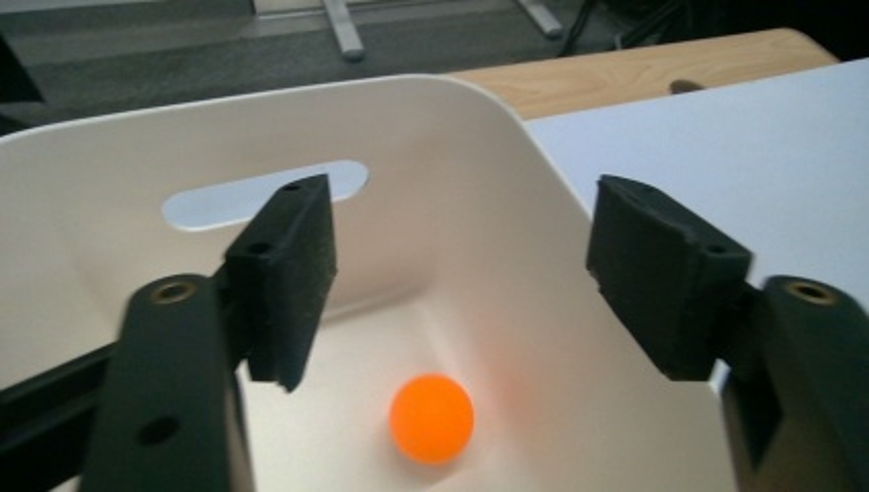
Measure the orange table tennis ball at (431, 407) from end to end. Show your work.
Real span ≈ 4.2 cm
Endpoints: (431, 376), (431, 464)
Span in the image = 464 - 376 = 88 px
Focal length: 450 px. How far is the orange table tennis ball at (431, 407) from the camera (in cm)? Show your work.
Depth = focal length × real span / span in the image = 450 × 4.2 / 88 = 21.5 cm
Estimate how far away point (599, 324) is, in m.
0.147
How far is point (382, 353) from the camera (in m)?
0.256
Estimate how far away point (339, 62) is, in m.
1.468
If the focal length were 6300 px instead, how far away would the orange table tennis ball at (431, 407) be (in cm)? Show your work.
Depth = focal length × real span / span in the image = 6300 × 4.2 / 88 = 300.7 cm
